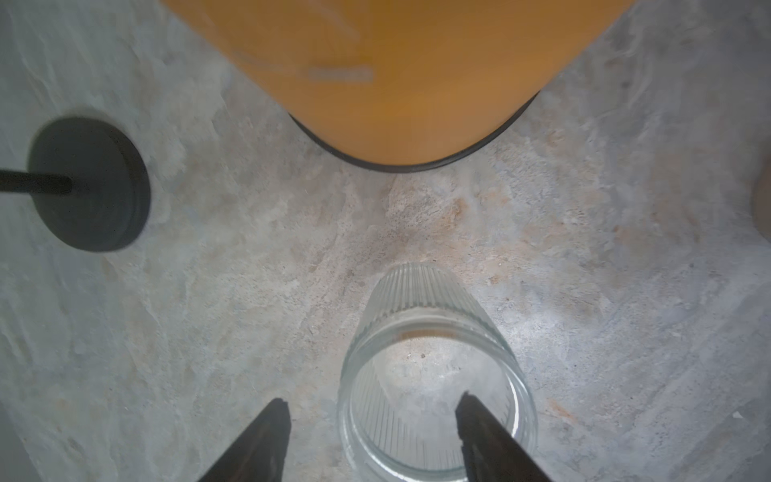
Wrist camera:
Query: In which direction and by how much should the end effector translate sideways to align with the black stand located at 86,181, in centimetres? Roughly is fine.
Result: 25 centimetres to the left
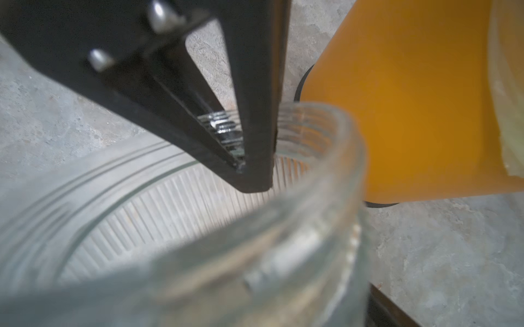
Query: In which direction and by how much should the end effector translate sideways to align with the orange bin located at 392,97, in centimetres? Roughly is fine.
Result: 10 centimetres to the right
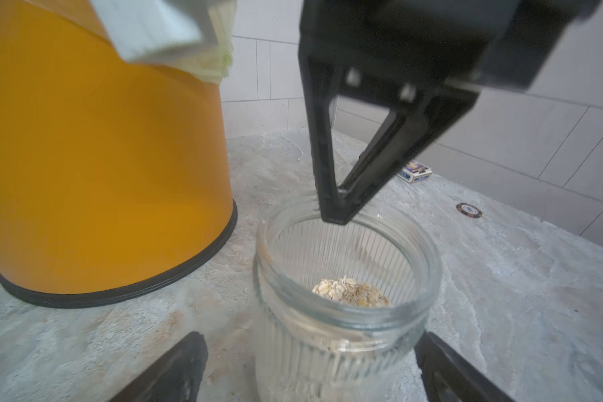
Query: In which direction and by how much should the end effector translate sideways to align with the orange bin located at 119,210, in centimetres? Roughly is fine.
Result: 14 centimetres to the left
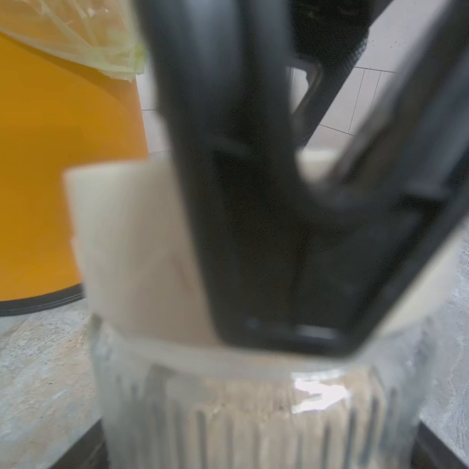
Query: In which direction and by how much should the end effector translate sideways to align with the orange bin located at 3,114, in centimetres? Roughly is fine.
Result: 15 centimetres to the left
